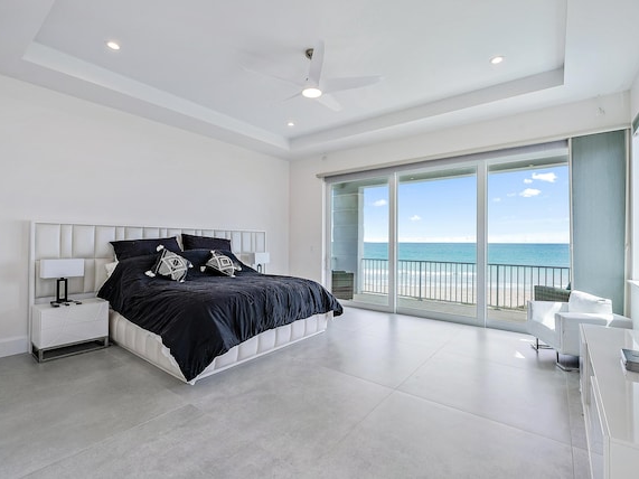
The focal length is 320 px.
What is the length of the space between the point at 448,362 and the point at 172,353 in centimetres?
252

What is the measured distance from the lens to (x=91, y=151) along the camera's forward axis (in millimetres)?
3909

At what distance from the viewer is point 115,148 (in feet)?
13.5

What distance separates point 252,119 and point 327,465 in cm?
447

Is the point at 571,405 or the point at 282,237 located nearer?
the point at 571,405

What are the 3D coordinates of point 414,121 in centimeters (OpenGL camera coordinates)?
(130, 161, -430)

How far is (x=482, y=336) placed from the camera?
156 inches

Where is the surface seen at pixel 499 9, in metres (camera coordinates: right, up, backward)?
(1.41, 1.79, -2.45)

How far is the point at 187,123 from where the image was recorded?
4537mm

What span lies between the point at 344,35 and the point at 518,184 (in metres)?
3.14

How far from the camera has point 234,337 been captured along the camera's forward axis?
2755mm

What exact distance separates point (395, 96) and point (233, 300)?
3112 millimetres

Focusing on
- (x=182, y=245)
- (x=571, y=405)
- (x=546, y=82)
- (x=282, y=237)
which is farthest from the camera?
(x=282, y=237)

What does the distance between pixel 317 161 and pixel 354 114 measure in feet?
5.44

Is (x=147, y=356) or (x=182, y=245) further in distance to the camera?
(x=182, y=245)

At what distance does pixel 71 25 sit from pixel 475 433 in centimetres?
442

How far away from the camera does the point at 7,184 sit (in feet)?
11.0

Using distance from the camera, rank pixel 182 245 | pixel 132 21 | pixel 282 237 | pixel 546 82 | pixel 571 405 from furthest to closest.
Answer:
pixel 282 237
pixel 182 245
pixel 546 82
pixel 132 21
pixel 571 405

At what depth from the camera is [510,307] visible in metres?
4.92

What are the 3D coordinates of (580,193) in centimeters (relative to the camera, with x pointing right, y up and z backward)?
(293, 52, -350)

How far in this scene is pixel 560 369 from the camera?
2.90 meters

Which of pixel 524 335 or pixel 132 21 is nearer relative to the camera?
pixel 132 21

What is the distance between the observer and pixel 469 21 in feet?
8.52
